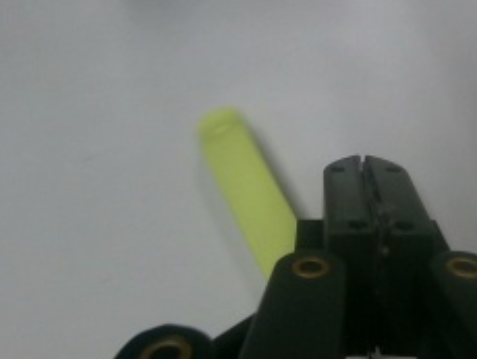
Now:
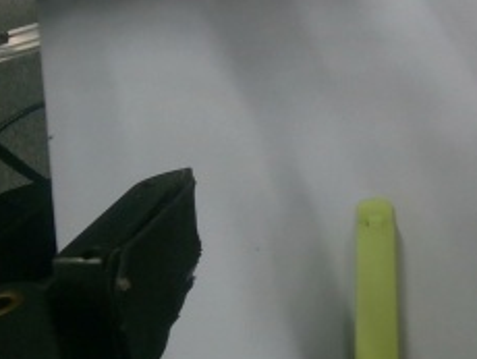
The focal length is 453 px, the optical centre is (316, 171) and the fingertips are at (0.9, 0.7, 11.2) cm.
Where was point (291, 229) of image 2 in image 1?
[131, 140]
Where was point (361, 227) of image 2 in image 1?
[208, 138]
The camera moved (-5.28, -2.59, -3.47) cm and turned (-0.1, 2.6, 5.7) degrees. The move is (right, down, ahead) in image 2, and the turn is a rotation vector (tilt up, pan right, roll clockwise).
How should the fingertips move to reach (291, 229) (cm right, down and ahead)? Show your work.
In image 1: (131, 140)
Lens distortion: small
Without the rotation = (131, 140) rotated by (0.1, -2.6, -5.7) degrees = (104, 159)
Disparity in x = 104 - 291 = -187 px
Pixels from centre = 104 - 316 = -212 px
Depth = (focal length · move right - pixels from centre · move ahead) / disparity = (453 · (-5.28) - (-212) · (-3.47)) / (-187) = (-2391.84 - 735.64) / (-187) = -3127.48 / (-187) = 16.7 cm
Right of the camera = (x - centre x) · depth / focal length = (291 - 316) · 16.7 / 453 = -0.9 cm
Down from the camera = (y - centre y) · depth / focal length = (229 - 171) · 16.7 / 453 = 2.1 cm
Offset = (right, down, depth) - fingertips = (-0.9, 2.1, 16.7) - (0.9, 0.7, 11.2) = (-1.8, 1.4, 5.5) cm
Between the fingers? no
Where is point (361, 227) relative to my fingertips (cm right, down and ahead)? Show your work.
In image 1: (208, 138)
Lens distortion: small
Without the rotation = (208, 138) rotated by (0.1, -2.6, -5.7) degrees = (183, 149)
Disparity in x = 183 - 361 = -178 px
Pixels from centre = 183 - 316 = -133 px
Depth = (focal length · move right - pixels from centre · move ahead) / disparity = (453 · (-5.28) - (-133) · (-3.47)) / (-178) = (-2391.84 - 461.51) / (-178) = -2853.35 / (-178) = 16.0 cm
Right of the camera = (x - centre x) · depth / focal length = (361 - 316) · 16.0 / 453 = 1.6 cm
Down from the camera = (y - centre y) · depth / focal length = (227 - 171) · 16.0 / 453 = 2.0 cm
Offset = (right, down, depth) - fingertips = (1.6, 2.0, 16.0) - (0.9, 0.7, 11.2) = (0.7, 1.3, 4.8) cm
Between the fingers? no
